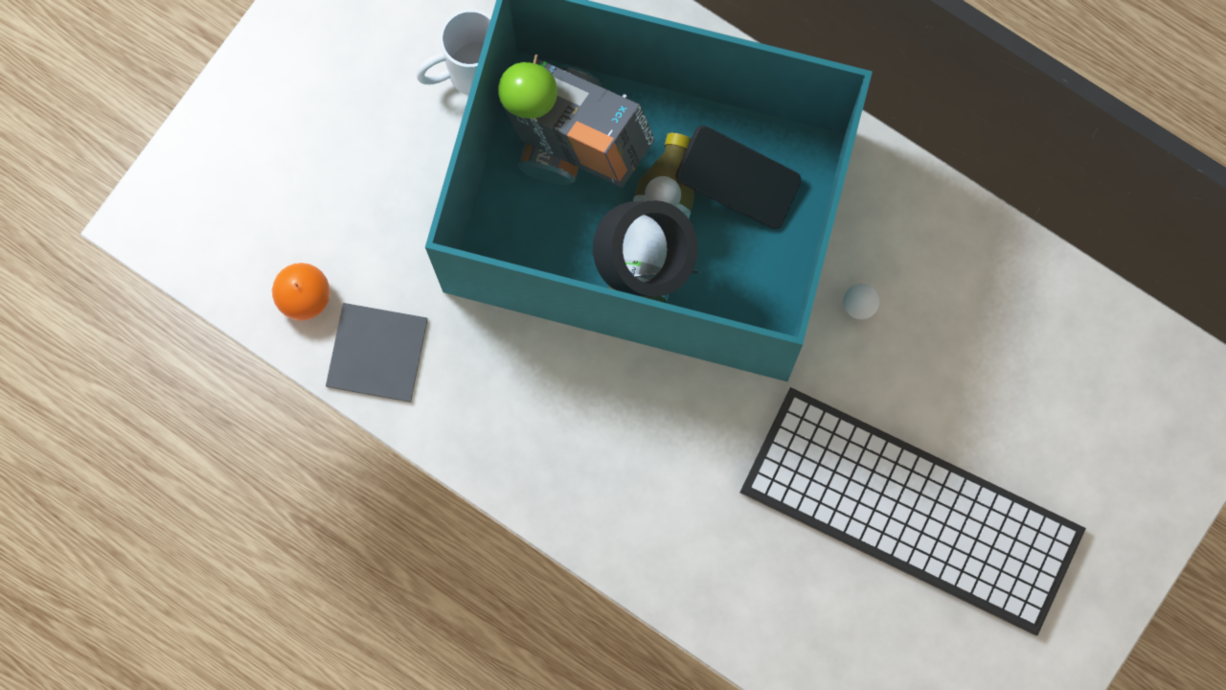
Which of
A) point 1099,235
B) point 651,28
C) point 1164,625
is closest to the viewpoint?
point 651,28

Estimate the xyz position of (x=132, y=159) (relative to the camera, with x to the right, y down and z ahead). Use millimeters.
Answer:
(-720, -278, 3279)

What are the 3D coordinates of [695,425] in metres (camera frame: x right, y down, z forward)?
(0.092, 0.090, 2.434)

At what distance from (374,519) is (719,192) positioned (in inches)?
38.31

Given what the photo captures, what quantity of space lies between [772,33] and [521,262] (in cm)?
53.5

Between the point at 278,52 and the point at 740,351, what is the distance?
2.132 feet

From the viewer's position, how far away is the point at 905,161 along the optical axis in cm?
248.9

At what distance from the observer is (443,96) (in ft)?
8.230

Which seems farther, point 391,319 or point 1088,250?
point 1088,250

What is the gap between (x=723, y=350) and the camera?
2363 mm

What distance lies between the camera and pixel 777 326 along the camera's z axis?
8.043 ft

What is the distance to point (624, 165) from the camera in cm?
234.5

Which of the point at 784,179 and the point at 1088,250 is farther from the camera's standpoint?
the point at 1088,250

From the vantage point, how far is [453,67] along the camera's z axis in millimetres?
2424

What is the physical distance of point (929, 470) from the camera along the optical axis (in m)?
2.406

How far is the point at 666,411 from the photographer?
2.438 meters

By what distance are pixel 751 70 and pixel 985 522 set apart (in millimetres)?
556
